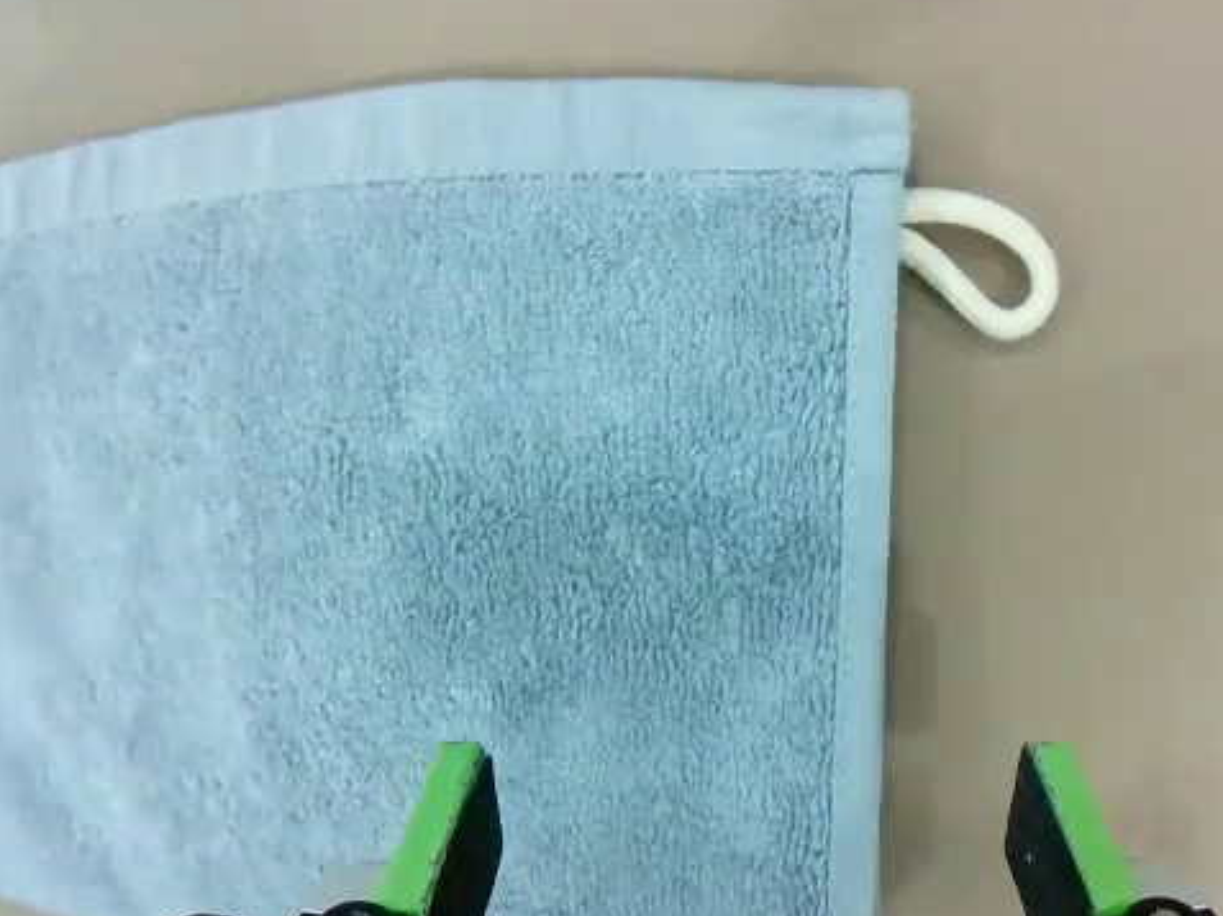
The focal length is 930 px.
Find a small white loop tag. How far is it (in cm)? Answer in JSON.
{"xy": [929, 206], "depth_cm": 14.4}
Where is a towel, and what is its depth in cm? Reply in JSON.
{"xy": [360, 429], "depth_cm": 16.1}
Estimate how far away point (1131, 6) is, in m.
0.134
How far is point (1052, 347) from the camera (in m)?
0.149
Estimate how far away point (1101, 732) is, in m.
0.165
